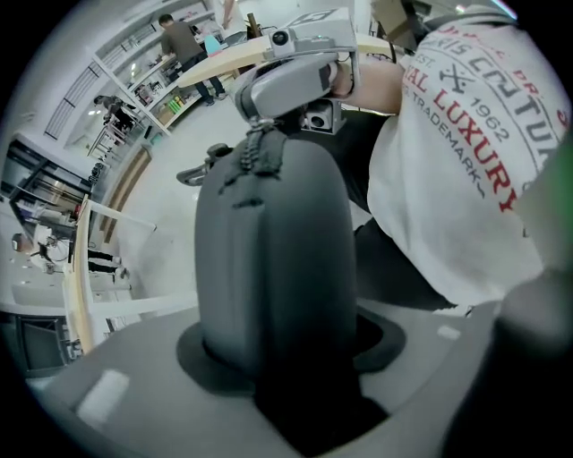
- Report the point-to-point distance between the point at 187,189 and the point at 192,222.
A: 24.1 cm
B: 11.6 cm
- A
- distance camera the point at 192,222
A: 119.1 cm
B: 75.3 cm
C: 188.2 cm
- B
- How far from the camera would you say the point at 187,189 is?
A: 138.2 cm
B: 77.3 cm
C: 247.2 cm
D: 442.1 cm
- B
